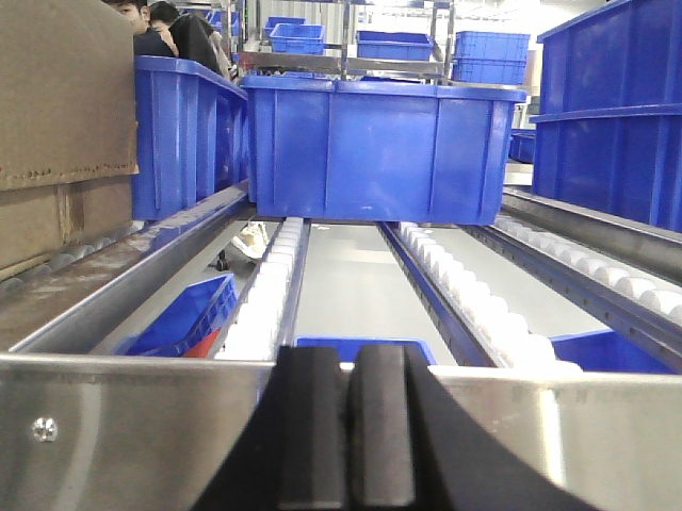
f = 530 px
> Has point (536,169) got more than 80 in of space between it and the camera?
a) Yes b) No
b
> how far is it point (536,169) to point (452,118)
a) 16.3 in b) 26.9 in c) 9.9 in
a
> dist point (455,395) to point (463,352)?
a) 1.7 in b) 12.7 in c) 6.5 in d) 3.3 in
c
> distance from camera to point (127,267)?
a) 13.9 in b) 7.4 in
a
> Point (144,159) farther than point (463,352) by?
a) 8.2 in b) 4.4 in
a
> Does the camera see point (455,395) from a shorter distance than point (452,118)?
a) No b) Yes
b
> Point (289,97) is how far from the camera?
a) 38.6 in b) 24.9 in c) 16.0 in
b
